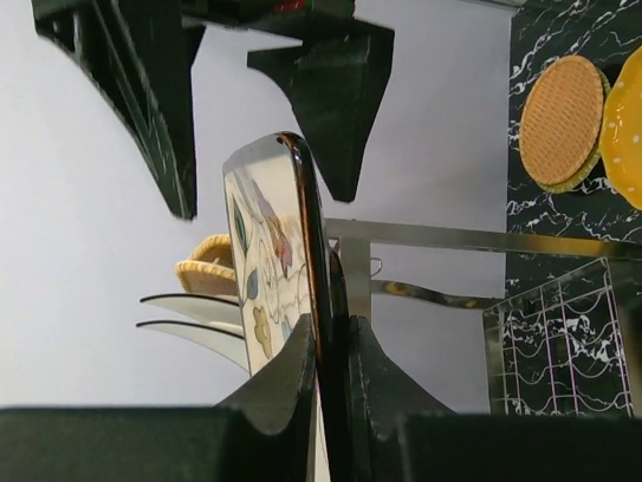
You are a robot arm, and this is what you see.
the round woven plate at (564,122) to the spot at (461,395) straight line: 47.1 cm.
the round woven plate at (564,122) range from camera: 64.4 cm.
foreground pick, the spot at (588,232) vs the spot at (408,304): The spot at (588,232).
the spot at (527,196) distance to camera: 76.3 cm.
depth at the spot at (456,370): 78.5 cm.
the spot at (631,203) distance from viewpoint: 49.5 cm.
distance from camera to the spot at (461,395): 78.1 cm.
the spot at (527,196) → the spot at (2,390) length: 86.9 cm.
